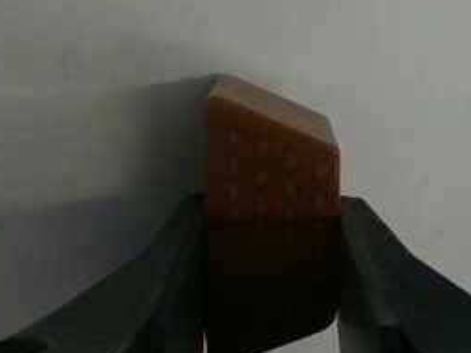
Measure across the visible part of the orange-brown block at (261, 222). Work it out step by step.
Physical size ≈ 2.3 cm
Edges: (208, 222), (336, 222)
Size in pixels = 336 - 208 = 128 px
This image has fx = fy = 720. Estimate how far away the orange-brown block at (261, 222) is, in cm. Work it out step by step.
Distance = focal length × physical size / size in pixels = 720 × 2.3 / 128 = 12.9 cm
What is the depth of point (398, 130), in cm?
18.9
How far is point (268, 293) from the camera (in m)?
0.13
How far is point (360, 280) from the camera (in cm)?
9.9
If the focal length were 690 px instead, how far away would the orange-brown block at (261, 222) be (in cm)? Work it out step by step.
Distance = focal length × physical size / size in pixels = 690 × 2.3 / 128 = 12.4 cm
